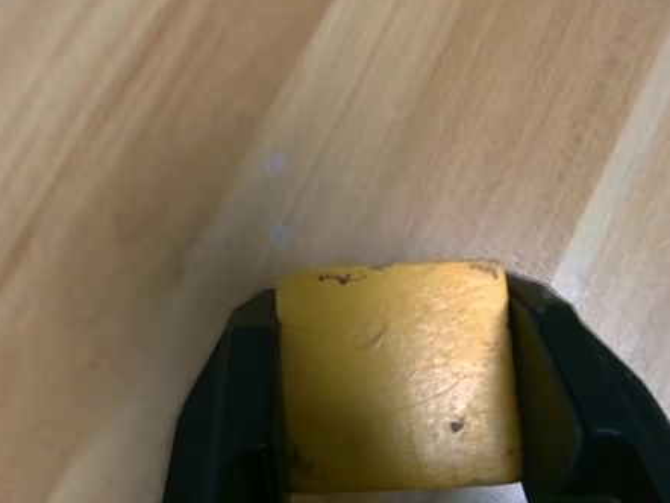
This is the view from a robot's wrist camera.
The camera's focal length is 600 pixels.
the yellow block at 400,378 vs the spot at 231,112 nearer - the yellow block at 400,378
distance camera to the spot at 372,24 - 15.5 cm
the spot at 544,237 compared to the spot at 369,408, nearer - the spot at 369,408
